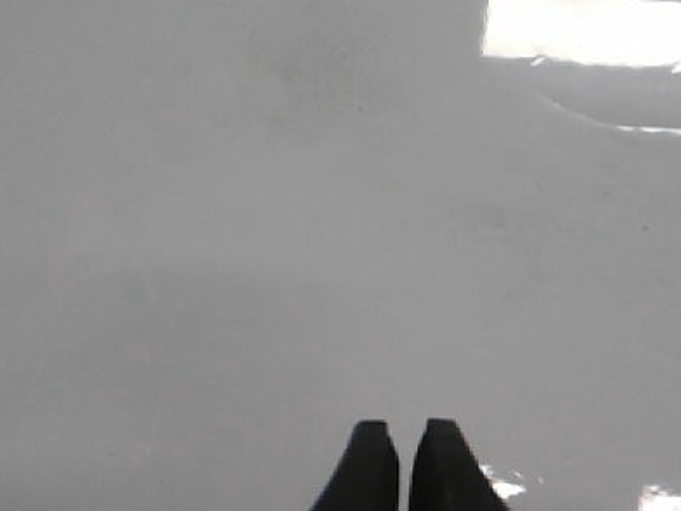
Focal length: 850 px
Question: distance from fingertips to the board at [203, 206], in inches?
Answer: My estimate: 6.0 in.

